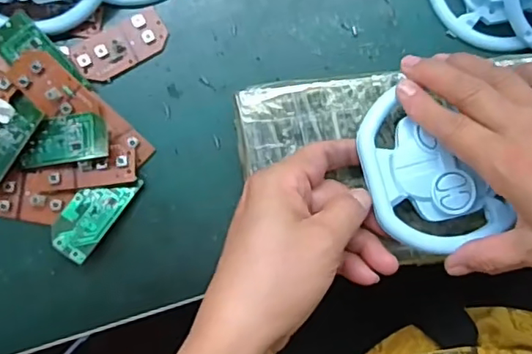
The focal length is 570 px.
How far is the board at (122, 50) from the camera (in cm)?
36.4
